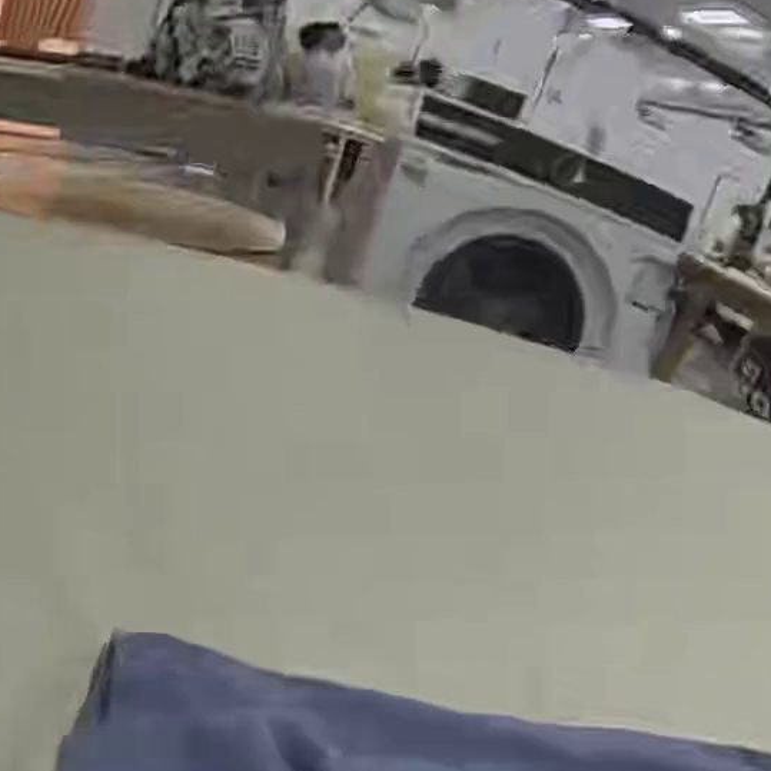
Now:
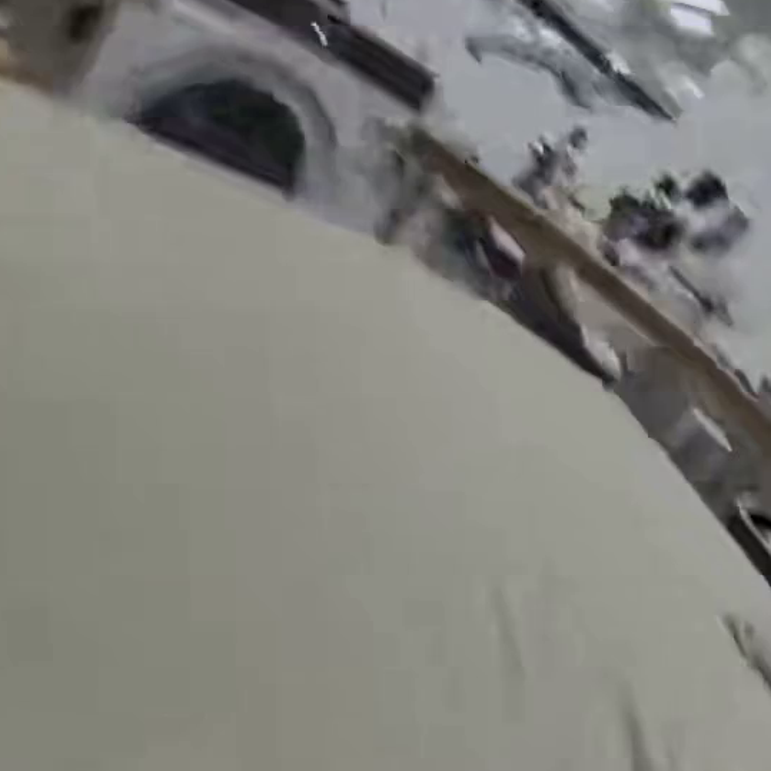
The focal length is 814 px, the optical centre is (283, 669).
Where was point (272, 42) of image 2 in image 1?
[532, 194]
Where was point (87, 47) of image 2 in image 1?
[357, 229]
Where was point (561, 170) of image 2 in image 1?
[767, 230]
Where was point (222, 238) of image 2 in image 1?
[612, 459]
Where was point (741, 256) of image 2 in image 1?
out of view
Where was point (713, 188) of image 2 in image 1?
out of view
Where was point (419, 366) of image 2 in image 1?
out of view
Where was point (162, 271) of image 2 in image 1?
[604, 521]
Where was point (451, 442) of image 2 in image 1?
out of view
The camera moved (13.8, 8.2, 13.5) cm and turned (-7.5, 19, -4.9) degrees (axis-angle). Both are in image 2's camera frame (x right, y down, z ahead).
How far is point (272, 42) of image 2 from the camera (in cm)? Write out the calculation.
Same point in image 1: (532, 194)
Lens distortion: too large to triangulate
Estimated depth ≈ 116.1 cm
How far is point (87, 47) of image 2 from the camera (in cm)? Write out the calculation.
Same point in image 1: (357, 229)
Lens distortion: too large to triangulate
Estimated depth ≈ 112.4 cm
